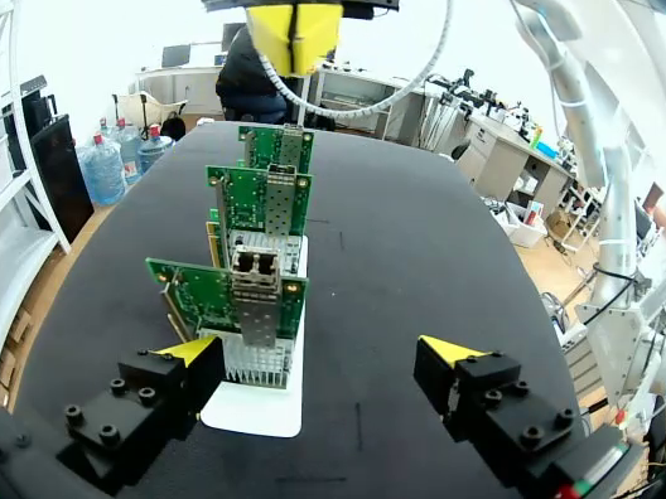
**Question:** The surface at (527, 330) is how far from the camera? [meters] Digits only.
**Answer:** 0.285

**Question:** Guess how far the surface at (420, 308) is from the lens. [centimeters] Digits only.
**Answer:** 28.8

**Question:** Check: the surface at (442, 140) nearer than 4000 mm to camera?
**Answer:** yes

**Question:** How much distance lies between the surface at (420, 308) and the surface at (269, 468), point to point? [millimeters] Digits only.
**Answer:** 227

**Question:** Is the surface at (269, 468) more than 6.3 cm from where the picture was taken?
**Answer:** yes

